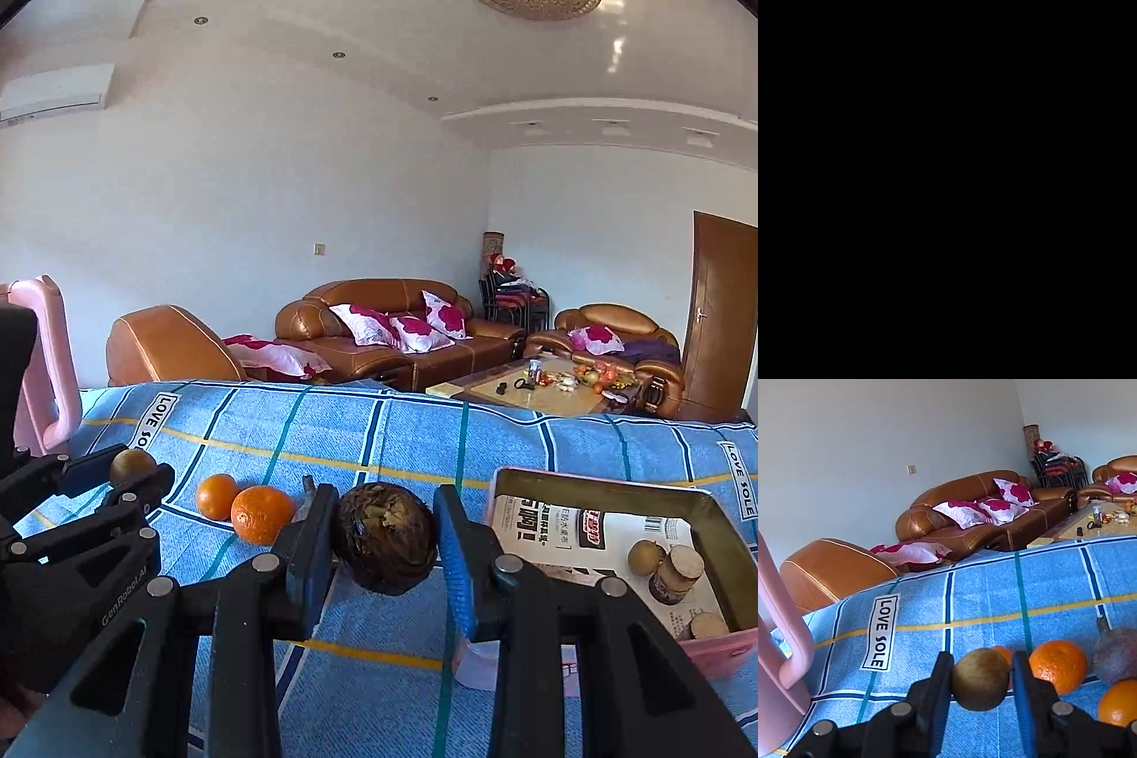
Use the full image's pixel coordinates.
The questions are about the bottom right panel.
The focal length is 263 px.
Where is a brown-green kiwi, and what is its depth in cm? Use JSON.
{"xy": [979, 679], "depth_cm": 10.0}
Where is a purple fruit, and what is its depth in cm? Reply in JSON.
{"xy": [1120, 656], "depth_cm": 15.9}
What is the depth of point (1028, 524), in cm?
223.9
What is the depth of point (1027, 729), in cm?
7.5
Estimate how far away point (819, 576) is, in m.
0.86
